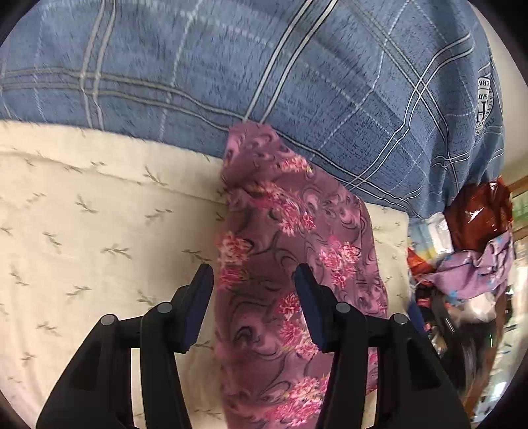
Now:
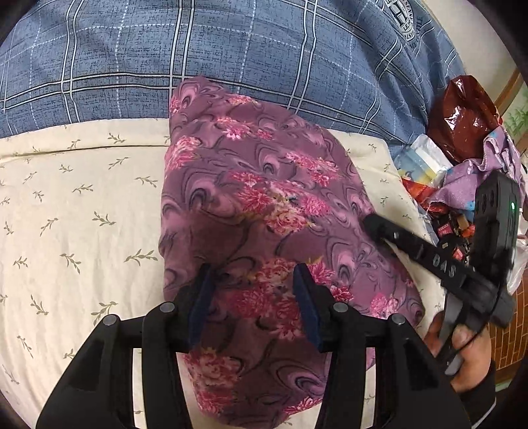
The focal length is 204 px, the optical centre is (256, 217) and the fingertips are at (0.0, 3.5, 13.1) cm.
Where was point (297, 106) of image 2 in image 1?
[356, 184]
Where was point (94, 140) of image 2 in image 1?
[124, 171]
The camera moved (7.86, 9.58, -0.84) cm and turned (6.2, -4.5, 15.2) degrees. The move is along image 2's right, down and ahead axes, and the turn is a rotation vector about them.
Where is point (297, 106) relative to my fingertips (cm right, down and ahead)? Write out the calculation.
Match in image 1: (356, 184)
Lens distortion: too large to triangulate
Depth by eye ~ 23.6 cm
Right of the camera ~ 5.5 cm
Down from the camera ~ -14.7 cm
Offset = (right, down, depth) - fingertips = (5.5, -14.7, 23.6) - (0.0, 3.5, 13.1) = (5.5, -18.2, 10.5) cm
Would closing now pinch that exact spot? no
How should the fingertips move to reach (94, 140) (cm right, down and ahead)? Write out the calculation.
Match in image 1: (124, 171)
Lens distortion: too large to triangulate
Depth by eye ~ 18.4 cm
Right of the camera ~ -20.7 cm
Down from the camera ~ -9.8 cm
Offset = (right, down, depth) - fingertips = (-20.7, -9.8, 18.4) - (0.0, 3.5, 13.1) = (-20.7, -13.3, 5.3) cm
Would closing now pinch that exact spot? no
